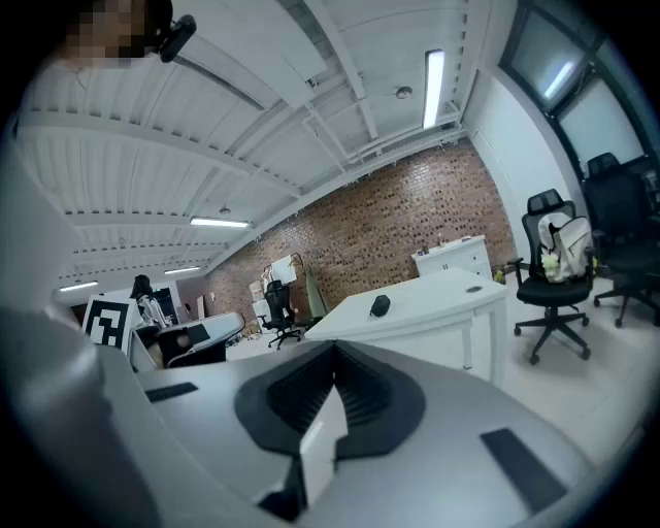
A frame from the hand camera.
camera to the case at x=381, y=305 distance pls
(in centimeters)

62.8

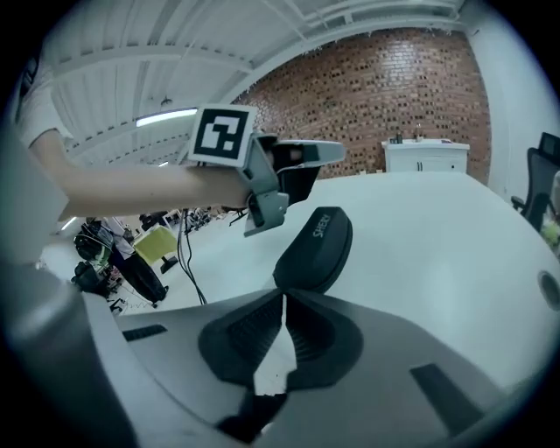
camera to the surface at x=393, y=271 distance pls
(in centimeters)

14.0

